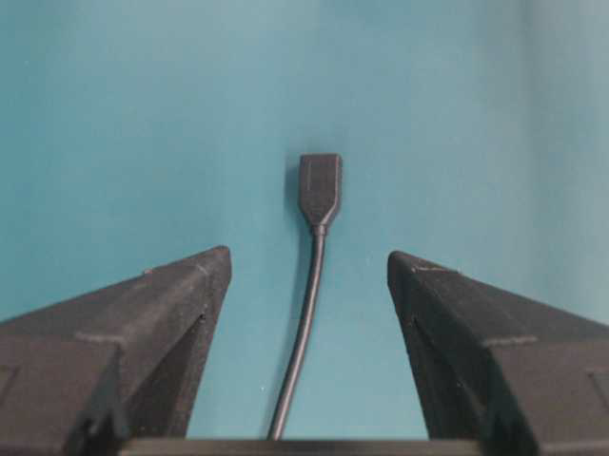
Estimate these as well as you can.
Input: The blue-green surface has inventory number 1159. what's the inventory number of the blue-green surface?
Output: Its inventory number is 1159.
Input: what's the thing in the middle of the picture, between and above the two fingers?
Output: It looks like a thin dark-grey cable with a blocky, connector-like end.
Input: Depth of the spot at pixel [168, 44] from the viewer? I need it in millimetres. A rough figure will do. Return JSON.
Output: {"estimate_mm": 309}
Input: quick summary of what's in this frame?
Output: A thin dark-grey cable-like object with a wider, blocky end lies on a plain blue-green surface, with two dark gripper fingers open on either side of its lower part.
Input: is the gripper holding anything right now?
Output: No, the fingers are open and don't appear to be holding anything.
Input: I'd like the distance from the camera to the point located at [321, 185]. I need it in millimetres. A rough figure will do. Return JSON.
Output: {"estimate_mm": 275}
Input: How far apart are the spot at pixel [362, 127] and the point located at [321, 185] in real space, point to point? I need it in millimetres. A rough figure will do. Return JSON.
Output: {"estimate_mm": 41}
